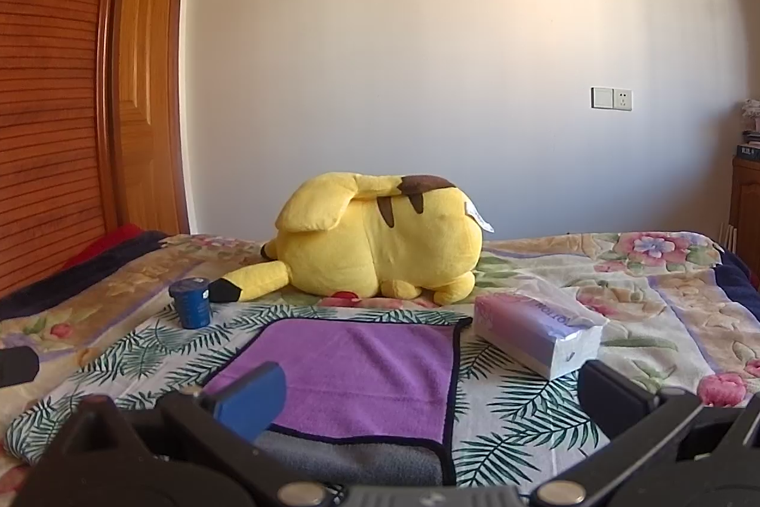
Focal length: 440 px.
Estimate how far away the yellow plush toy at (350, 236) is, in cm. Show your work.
Physical size ~ 20.9 cm
Endpoints: (350, 291), (351, 173)
Apparent size = sqrt((351 - 350)**2 + (291 - 173)**2) = 118 px
Distance = focal length * physical size / apparent size = 440 * 20.9 / 118 = 77.9 cm
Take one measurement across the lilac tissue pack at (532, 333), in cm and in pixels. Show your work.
Physical size ~ 10.3 cm
Endpoints: (515, 360), (560, 289)
Apparent size = sqrt((560 - 515)**2 + (360 - 289)**2) = 84 px
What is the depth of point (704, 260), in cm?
84.4
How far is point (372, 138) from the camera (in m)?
1.702
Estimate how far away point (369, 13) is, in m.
1.556
